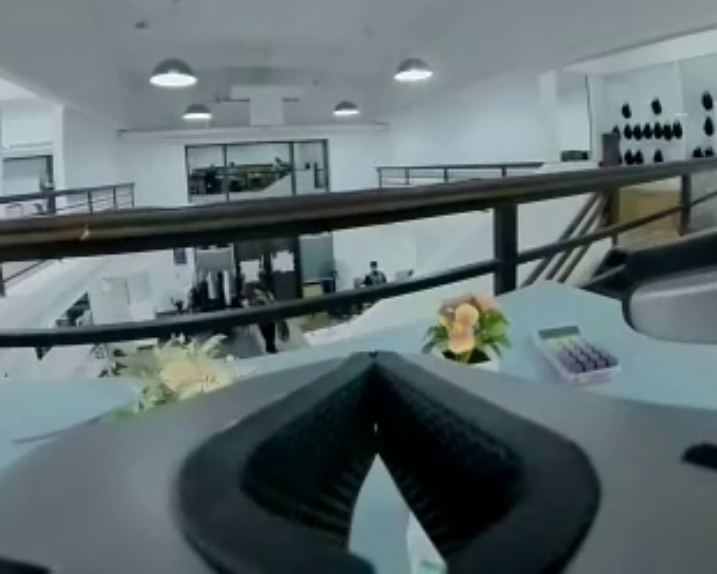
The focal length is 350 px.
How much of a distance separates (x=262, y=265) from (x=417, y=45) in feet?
18.11

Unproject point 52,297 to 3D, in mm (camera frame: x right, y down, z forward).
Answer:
(-2978, 301, 2917)

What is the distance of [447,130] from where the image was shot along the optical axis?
5.24m

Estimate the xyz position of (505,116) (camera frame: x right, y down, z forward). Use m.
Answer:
(2.113, -2.303, 4.284)

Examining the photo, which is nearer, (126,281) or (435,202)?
(435,202)

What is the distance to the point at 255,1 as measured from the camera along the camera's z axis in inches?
125.96

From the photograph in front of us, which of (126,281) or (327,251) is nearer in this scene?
(126,281)

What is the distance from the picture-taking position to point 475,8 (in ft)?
11.26

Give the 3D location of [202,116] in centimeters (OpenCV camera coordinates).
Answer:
(-270.6, -273.3, 513.7)

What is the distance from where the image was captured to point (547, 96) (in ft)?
11.87

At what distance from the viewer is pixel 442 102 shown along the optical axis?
16.990 ft

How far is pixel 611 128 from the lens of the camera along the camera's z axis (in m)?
3.83

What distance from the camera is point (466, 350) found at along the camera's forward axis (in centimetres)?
42.6

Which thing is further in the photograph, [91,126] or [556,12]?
[91,126]

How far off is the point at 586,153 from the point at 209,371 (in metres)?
5.39

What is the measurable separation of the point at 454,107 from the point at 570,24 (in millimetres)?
2534

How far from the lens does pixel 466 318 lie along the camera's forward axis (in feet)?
1.43

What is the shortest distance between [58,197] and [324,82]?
4727mm

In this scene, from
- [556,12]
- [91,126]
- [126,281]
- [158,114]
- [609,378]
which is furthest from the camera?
[126,281]

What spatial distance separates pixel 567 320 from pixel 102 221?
87.9 cm

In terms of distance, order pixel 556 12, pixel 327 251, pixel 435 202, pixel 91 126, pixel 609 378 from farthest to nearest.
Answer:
1. pixel 327 251
2. pixel 91 126
3. pixel 556 12
4. pixel 435 202
5. pixel 609 378

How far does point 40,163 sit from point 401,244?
5.79 m

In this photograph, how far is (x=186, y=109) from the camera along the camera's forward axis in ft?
16.49
